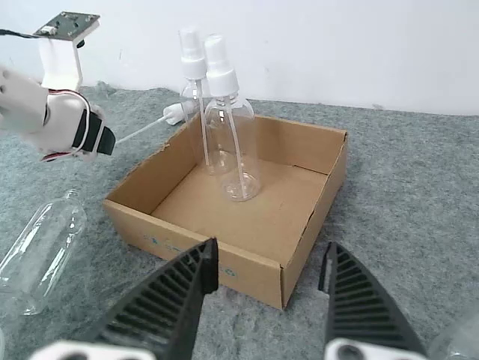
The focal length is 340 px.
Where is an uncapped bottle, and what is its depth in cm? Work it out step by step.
Pixel: (41, 244)
Opposite edges: (8, 313), (72, 189)
Size in pixels = √((72 − 8)² + (313 − 189)²) = 140 px
Real size ≈ 17.0 cm
Distance from the camera = focal length × real size ÷ size in pixels = 340 × 17.0 ÷ 140 = 41.3 cm
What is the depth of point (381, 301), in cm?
9.3
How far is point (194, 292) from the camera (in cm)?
10.2
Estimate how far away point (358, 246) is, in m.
0.34
